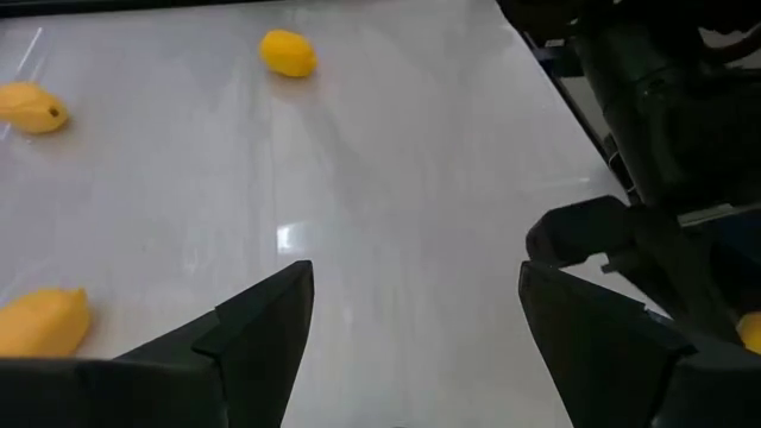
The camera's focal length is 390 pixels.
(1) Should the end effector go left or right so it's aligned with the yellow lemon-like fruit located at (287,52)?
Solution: left
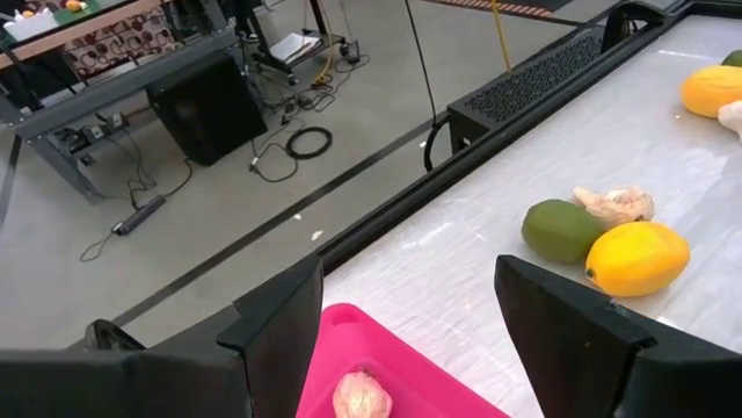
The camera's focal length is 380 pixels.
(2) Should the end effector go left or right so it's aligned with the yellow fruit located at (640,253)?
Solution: right
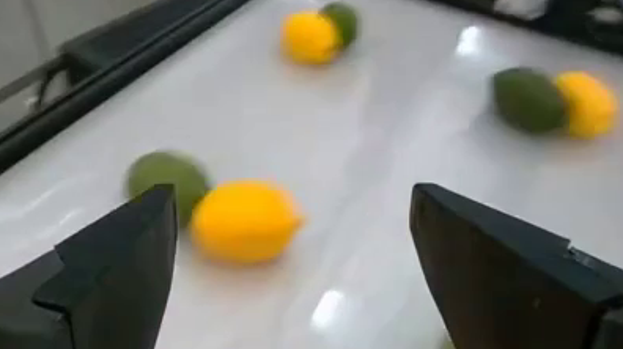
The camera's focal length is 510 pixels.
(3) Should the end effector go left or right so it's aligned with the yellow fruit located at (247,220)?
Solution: left
